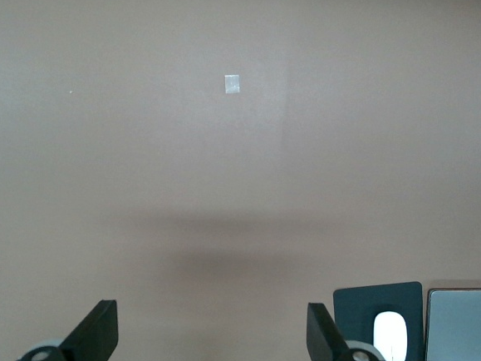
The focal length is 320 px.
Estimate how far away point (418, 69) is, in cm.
53.3
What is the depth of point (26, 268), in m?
0.598
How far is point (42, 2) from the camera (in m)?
0.534
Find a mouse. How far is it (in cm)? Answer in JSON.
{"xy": [390, 335], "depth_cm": 58.3}
